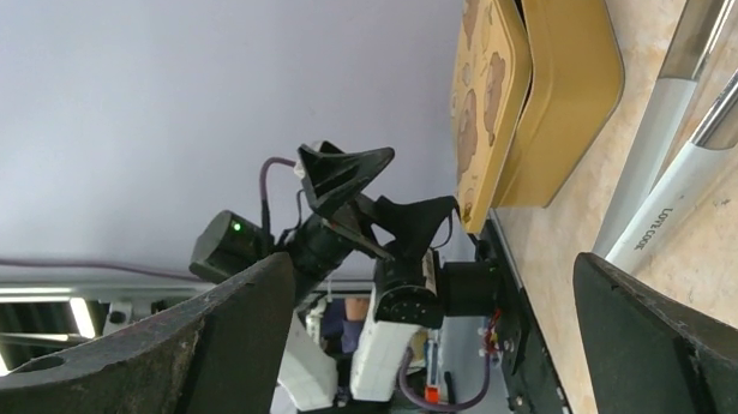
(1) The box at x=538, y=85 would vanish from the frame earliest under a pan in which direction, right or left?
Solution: Left
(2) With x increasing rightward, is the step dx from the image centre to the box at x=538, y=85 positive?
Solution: Yes
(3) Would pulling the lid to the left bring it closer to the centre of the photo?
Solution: Yes
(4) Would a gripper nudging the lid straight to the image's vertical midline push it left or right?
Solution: Left
